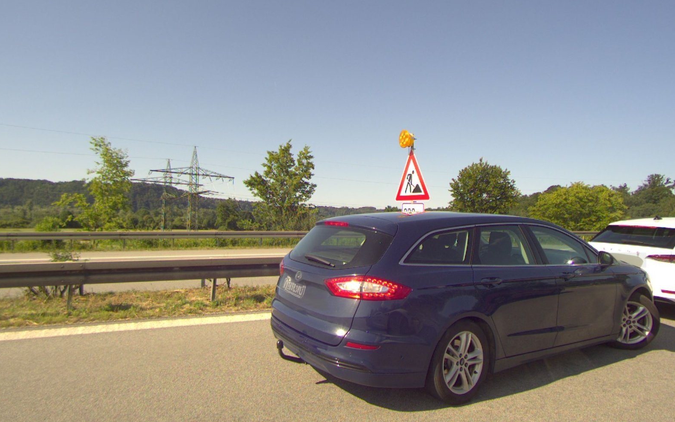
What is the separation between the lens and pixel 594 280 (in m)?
4.51

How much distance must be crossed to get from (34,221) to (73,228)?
2098 mm

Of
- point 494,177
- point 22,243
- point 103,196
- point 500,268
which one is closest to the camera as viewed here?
point 500,268

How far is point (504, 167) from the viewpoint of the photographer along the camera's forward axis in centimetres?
3865

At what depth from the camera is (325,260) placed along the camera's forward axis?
4206 millimetres

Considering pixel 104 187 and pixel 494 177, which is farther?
pixel 494 177

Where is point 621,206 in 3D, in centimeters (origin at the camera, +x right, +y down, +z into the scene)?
(2632, -46, 4087)

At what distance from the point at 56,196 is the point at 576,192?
42.3 metres

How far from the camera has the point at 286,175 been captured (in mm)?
25425

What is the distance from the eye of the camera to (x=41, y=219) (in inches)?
737

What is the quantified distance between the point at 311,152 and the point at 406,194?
19920 mm

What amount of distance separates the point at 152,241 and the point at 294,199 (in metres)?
9.43

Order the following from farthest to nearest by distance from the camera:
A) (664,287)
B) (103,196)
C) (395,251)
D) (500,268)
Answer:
(103,196)
(664,287)
(500,268)
(395,251)

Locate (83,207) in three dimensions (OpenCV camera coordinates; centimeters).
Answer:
(-1239, -14, 1992)

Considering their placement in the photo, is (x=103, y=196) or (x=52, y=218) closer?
(x=52, y=218)

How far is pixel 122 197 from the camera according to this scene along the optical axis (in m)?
22.5

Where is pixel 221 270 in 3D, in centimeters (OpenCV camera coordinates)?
(-174, 85, 621)

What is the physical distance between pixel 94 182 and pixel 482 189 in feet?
103

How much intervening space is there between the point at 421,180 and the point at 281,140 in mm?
19558

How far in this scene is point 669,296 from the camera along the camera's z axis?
6.18 meters

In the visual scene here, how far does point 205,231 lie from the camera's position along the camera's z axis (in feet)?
62.2

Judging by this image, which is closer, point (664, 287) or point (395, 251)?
point (395, 251)

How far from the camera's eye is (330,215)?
12.6 ft
